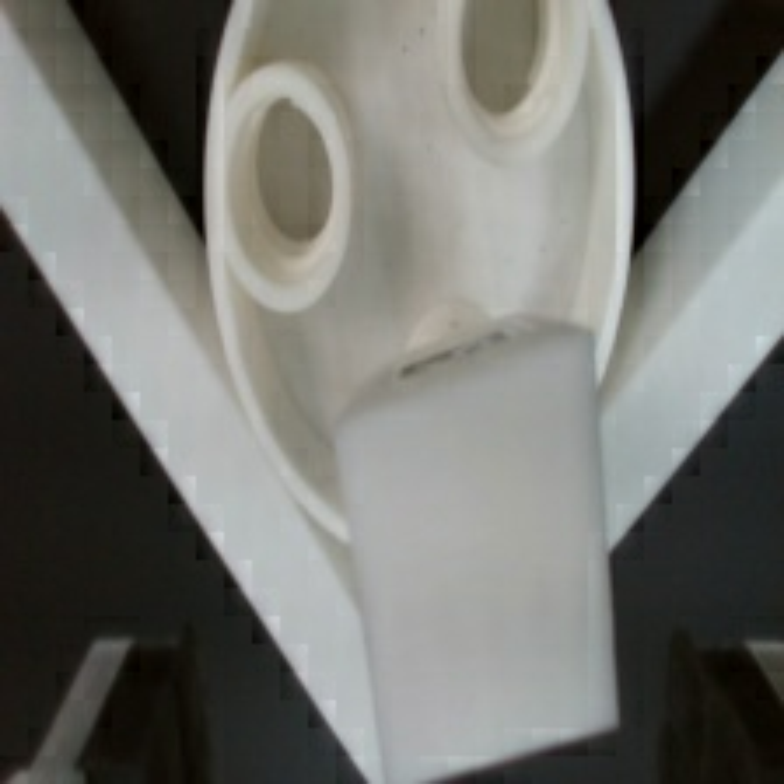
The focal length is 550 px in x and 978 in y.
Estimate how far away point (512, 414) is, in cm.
7.7
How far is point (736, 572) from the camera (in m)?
0.19
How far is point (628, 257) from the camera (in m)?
0.13
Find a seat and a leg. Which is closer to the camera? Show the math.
Seat: pixel (421, 176), depth: about 15.3 cm
Leg: pixel (484, 526), depth: about 8.0 cm
Depths: 8.0 < 15.3
Closer to the camera: leg
